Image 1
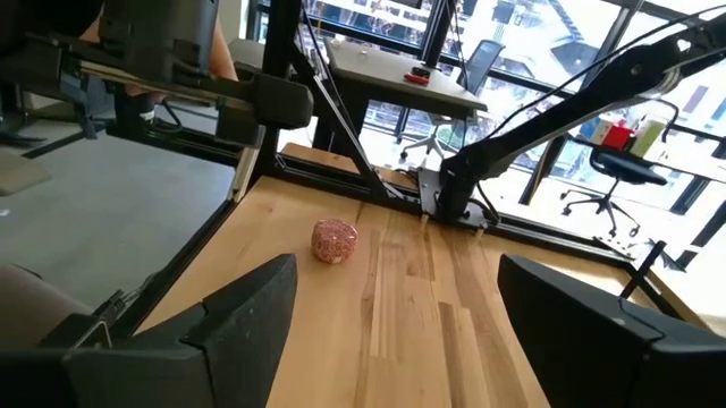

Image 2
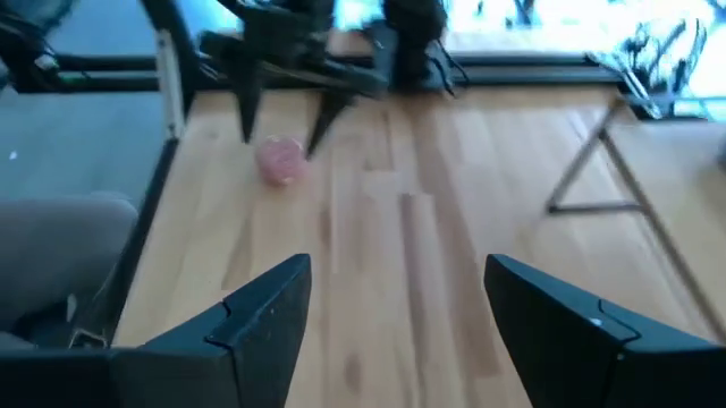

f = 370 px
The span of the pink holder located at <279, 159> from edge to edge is 6.3 cm.
